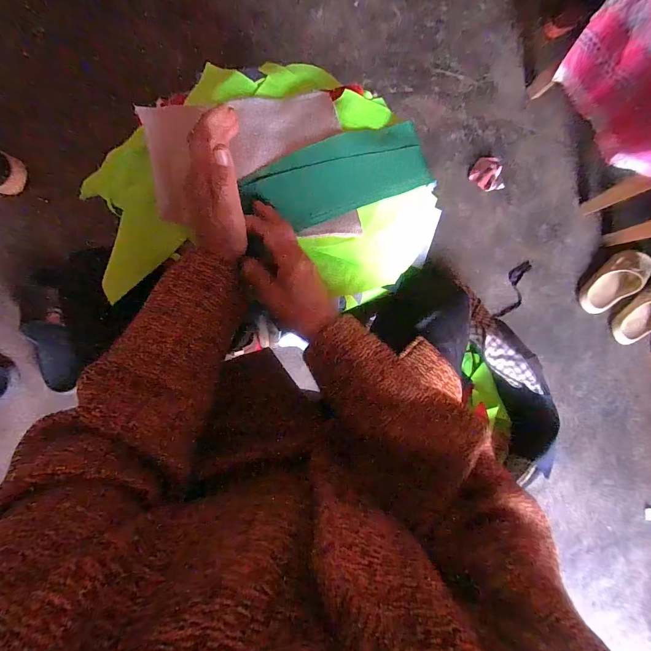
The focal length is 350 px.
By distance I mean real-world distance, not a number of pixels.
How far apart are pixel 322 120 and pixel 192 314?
261 mm

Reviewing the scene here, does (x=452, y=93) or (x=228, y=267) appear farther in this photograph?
(x=452, y=93)

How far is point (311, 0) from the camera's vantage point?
871 mm

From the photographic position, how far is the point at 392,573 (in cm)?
20.8

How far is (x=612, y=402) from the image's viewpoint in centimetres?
88.9

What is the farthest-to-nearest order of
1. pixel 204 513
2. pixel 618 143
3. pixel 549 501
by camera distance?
1. pixel 549 501
2. pixel 618 143
3. pixel 204 513

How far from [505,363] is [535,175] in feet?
1.854

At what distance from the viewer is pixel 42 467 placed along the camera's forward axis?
23.4 cm

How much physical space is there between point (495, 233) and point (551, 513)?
70.8 cm

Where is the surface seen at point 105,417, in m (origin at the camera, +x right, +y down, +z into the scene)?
(-0.163, 0.068, 0.259)

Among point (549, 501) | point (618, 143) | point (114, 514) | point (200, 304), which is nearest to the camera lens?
point (114, 514)

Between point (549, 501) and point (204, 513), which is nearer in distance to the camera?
point (204, 513)

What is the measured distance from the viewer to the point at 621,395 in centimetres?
88.5

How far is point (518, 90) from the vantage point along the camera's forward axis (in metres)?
0.928

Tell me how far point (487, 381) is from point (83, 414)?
73.4cm

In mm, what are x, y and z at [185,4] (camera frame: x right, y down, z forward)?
(-307, -705, 766)

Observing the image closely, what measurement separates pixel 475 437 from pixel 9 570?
0.316m

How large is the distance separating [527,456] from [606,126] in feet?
2.354

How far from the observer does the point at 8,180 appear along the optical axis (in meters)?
0.760

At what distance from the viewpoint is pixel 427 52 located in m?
0.908

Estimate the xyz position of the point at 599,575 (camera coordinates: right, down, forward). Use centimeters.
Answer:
(67.9, 61.8, 86.3)

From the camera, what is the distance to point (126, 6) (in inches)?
28.16
